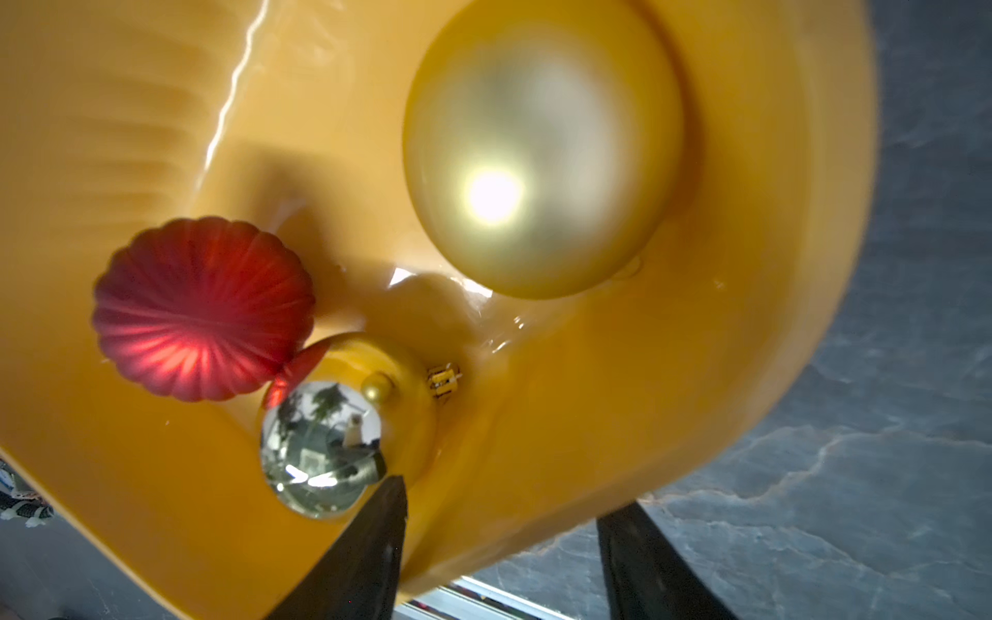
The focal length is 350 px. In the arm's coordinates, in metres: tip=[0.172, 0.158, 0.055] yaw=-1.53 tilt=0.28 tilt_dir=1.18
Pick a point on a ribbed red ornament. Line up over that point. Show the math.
Ribbed red ornament: pixel (204, 293)
Spot straight below the gripper: (500, 499)
Gap right in the picture ≈ -0.098 m
Gap up in the picture ≈ 0.045 m
Picture right, in the arm's axes = (cos(yaw), sin(yaw)) = (cos(-1.53), sin(-1.53)) = (0.041, -0.999)
Picture up, in the arm's axes = (-sin(yaw), cos(yaw)) = (0.999, 0.041)
Move = gap right × picture right + gap up × picture up = -0.098 × (0.041, -0.999) + 0.045 × (0.999, 0.041) = (0.041, 0.100) m
New position = tip + move = (0.172, 0.158) + (0.041, 0.100) = (0.213, 0.258) m
Distance to move = √(0.041² + 0.100²) = 0.108 m
Already lined up (within 0.02 m)? 0.108 ≥ 0.02, so no
